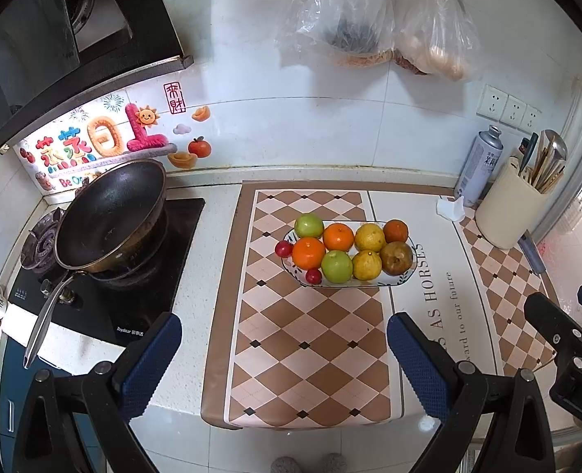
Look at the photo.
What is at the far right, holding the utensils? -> It is a cream-coloured utensil holder.
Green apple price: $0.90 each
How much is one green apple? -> $0.90
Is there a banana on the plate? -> No, there isn't.
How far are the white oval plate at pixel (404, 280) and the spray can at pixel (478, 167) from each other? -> ~0.378 metres.
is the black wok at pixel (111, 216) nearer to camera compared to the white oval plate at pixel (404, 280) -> No.
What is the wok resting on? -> The black stove
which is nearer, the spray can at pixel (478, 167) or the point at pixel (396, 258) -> The point at pixel (396, 258).
